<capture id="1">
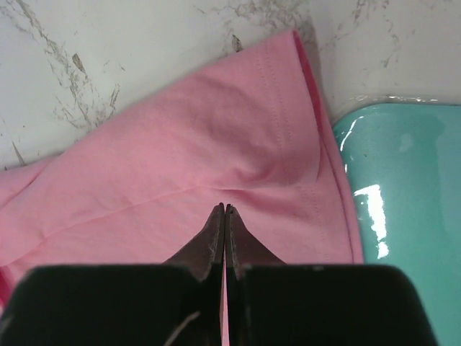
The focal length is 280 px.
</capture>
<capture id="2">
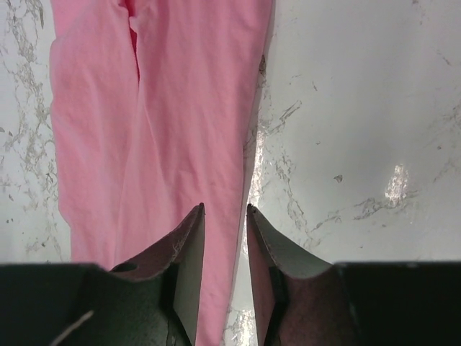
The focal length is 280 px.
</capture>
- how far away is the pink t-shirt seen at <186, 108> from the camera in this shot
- 23.0 cm
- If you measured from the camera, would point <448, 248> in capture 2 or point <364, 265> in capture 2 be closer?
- point <364, 265> in capture 2
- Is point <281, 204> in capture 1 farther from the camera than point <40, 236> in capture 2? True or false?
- false
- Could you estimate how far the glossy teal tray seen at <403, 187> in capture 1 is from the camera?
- 16.3 cm
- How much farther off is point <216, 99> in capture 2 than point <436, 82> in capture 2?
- 5.9 cm
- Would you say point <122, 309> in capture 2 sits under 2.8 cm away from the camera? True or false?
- false
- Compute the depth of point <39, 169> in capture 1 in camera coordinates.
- 25.0 cm
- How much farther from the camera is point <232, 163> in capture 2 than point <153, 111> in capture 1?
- 3.5 cm
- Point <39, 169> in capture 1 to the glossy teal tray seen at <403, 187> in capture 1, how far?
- 28.6 cm
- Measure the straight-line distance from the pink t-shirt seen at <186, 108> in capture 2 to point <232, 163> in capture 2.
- 6.0 cm
